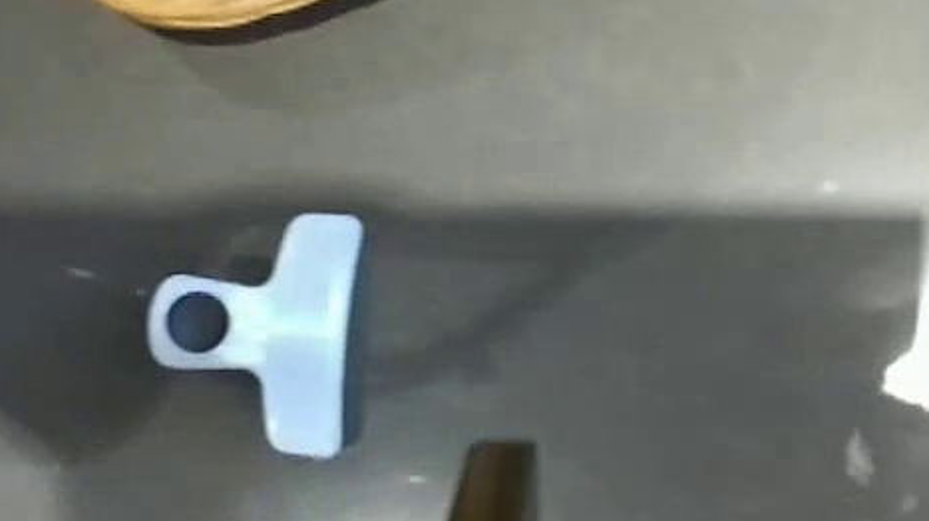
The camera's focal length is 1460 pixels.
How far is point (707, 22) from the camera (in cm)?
53.0
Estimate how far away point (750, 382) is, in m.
0.532
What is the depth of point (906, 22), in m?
0.523
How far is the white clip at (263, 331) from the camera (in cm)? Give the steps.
Real span ≈ 7.0 cm
Edge pixels: (148, 323), (352, 338)
Apparent span = √((352 - 148)² + (338 - 323)²) = 205 px
Distance from the camera = focal length × real span / apparent span = 1460 × 7.0 / 205 = 49.9 cm
